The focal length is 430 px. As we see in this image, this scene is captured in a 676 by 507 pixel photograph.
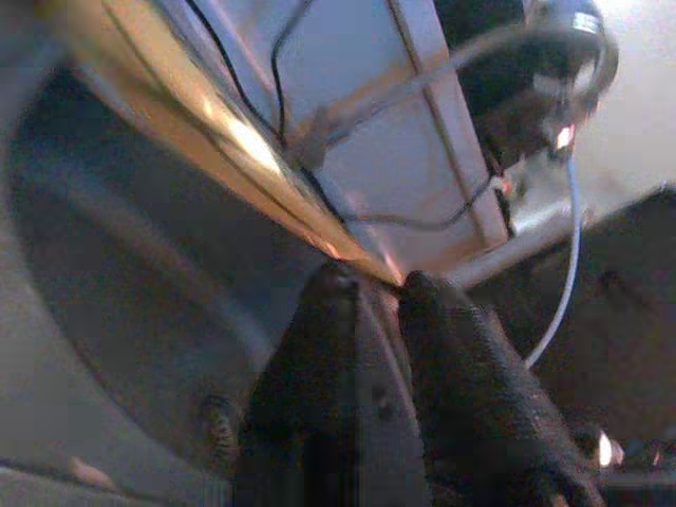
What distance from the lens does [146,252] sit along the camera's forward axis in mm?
477

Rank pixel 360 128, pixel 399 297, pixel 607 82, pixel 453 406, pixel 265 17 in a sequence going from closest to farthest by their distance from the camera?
pixel 453 406, pixel 399 297, pixel 607 82, pixel 265 17, pixel 360 128

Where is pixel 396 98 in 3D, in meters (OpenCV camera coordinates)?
(0.063, -0.179, 0.475)

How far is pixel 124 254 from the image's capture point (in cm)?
44.9

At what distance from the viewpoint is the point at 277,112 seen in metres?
0.502

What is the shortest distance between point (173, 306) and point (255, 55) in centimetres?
29.6

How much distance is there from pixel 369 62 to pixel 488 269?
31.6 cm

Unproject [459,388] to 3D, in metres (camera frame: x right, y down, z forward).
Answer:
(0.018, 0.019, 0.063)

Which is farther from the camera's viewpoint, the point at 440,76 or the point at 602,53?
the point at 440,76

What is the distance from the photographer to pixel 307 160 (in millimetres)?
467

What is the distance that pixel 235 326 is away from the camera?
1.905 ft

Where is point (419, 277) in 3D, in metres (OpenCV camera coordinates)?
(0.018, 0.004, 0.096)

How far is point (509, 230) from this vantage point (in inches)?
26.96

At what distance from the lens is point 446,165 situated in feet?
2.009

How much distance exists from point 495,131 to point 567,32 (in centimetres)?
19.0

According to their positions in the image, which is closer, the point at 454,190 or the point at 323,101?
the point at 323,101

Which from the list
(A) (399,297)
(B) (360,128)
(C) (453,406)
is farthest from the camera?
(B) (360,128)

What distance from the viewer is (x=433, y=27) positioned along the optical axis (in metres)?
0.450

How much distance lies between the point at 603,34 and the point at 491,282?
31.7 centimetres

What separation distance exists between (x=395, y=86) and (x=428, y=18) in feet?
0.264

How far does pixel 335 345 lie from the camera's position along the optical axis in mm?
70

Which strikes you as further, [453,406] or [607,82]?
[607,82]

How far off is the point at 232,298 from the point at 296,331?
1.703 ft
